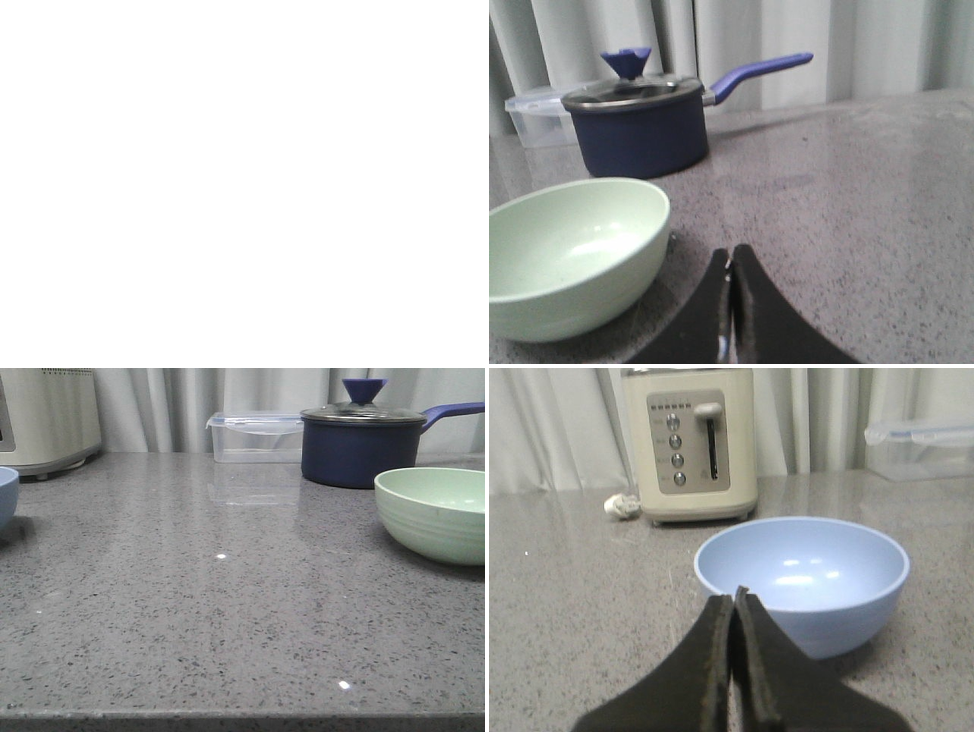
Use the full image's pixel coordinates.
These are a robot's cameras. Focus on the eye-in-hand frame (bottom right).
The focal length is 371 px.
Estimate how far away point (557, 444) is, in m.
0.664
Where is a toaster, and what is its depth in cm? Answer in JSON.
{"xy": [692, 441], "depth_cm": 41.0}
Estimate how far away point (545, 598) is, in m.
0.325
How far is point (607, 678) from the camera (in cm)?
22.8
